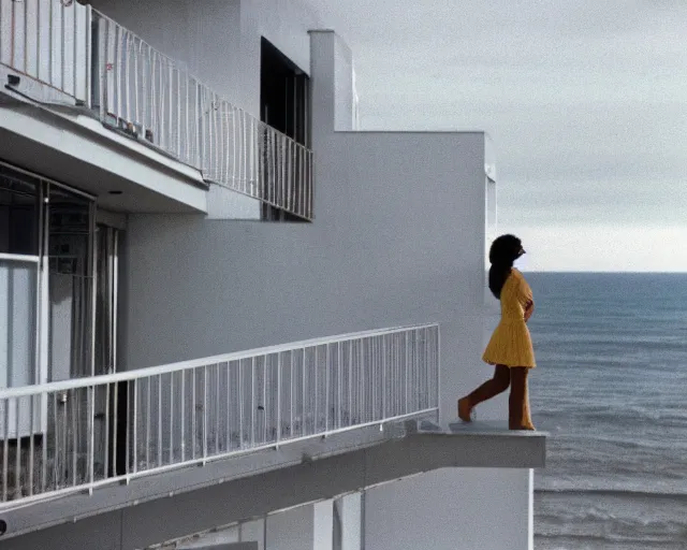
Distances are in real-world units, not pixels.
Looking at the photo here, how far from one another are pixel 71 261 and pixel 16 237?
1449 millimetres

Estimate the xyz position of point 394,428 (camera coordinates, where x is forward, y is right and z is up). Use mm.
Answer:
(14414, 474, -1422)

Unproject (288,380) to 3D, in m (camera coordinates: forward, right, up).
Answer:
(18.52, -0.66, -1.26)

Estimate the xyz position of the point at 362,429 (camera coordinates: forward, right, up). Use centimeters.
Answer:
(1434, 17, -142)

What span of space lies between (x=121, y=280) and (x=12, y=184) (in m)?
4.75

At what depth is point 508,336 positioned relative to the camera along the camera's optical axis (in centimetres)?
1406

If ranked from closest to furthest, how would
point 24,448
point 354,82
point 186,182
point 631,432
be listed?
point 24,448
point 186,182
point 354,82
point 631,432

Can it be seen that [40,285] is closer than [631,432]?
Yes

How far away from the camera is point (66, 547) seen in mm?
11781

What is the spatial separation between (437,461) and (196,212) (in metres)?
5.12

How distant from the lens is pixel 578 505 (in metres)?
46.5

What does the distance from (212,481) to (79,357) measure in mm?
4037

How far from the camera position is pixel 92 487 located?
1148cm

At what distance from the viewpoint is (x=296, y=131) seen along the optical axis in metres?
19.9

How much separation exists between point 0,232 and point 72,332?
2414mm

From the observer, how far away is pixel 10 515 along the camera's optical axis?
10789mm

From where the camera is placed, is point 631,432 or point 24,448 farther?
point 631,432

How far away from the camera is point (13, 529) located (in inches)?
424

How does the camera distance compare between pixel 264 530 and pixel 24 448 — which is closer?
pixel 24 448

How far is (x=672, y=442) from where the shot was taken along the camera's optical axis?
5750 centimetres

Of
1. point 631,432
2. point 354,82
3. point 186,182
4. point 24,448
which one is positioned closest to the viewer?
point 24,448

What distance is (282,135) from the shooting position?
18.5 meters

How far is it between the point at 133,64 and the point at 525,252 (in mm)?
4334
